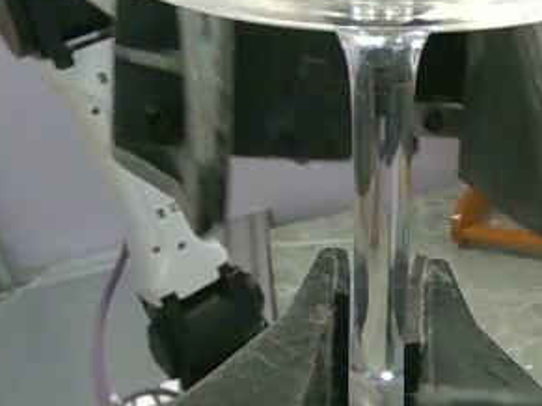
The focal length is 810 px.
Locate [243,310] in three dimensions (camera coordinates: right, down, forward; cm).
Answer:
(-1.9, 8.3, 65.1)

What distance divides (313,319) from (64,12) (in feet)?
1.560

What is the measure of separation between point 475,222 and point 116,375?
0.385 meters

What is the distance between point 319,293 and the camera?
12.2cm

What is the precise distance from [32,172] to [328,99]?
77.6cm

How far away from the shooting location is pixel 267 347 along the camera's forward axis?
0.101m

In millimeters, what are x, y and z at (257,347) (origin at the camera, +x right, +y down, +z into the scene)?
(-1, 18, 101)

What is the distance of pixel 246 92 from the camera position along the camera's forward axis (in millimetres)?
202

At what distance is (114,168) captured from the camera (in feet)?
1.981

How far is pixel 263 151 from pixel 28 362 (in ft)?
2.338

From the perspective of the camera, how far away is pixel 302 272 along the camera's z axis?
0.874 m

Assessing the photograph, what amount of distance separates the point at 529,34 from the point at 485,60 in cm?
2.1

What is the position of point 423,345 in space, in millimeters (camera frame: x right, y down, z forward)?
(18, 17, 97)

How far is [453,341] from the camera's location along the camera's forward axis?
0.096 meters

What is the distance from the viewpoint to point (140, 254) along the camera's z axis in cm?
62.1

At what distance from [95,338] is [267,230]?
21.6 cm

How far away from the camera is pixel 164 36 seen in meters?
0.186

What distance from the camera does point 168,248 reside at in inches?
24.14
